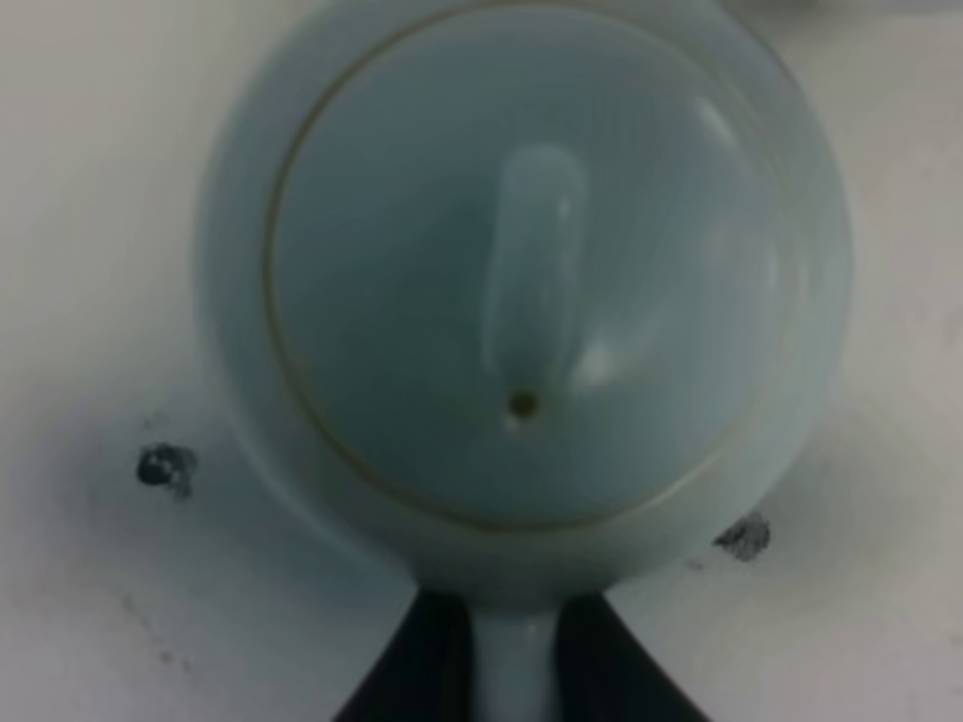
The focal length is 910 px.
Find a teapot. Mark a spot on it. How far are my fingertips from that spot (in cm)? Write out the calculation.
Where the fingertips would meet: at (513, 589), depth ≈ 12.4 cm
Teapot: at (518, 286), depth ≈ 15.1 cm
Ahead = object depth − fingertip depth = 15.1 − 12.4 = 2.7 cm
Right of the fingertips ≈ 0.2 cm
Down from the fingertips ≈ -4.4 cm
Total distance = √(ahead² + right² + down²) = √(2.7² + 0.2² + (-4.4)²) = 5.2 cm
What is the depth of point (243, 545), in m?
0.176
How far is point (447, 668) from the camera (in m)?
0.095
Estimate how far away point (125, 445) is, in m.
0.176
